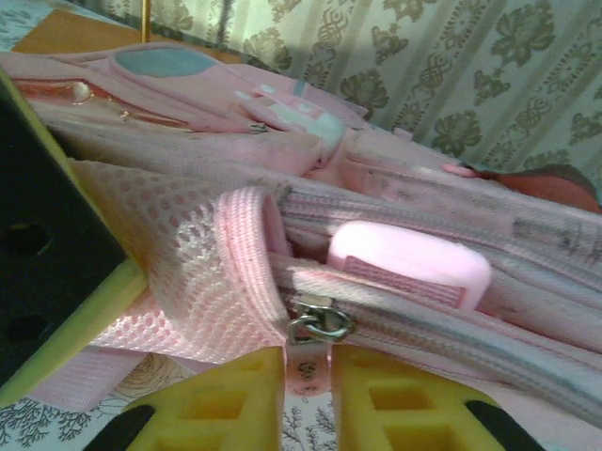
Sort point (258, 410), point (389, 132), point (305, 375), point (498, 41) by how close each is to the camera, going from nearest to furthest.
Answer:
point (258, 410), point (305, 375), point (498, 41), point (389, 132)

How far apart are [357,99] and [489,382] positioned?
47.7 centimetres

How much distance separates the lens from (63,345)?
6.4 centimetres

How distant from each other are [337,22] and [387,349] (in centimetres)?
46.6

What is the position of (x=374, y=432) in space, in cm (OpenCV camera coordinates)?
(1.1, 3.2, 5.7)

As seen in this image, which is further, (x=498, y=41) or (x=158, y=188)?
(x=498, y=41)

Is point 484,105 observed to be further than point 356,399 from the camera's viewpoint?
Yes

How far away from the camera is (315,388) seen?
0.289ft

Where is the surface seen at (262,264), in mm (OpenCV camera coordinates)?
(-8, 8, 75)

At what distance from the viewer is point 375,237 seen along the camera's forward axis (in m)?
0.080

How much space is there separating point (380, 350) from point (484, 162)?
0.523m

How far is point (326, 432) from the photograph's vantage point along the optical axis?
20.5 cm

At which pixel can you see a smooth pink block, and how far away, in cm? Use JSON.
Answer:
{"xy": [409, 263], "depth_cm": 7.9}

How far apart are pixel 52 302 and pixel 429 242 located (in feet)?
0.232

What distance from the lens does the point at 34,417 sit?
0.169 m

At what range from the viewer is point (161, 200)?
0.242 ft

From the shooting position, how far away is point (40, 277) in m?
0.054

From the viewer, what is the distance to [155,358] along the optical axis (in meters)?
0.204

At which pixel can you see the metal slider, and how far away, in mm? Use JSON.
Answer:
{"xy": [320, 324], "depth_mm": 79}
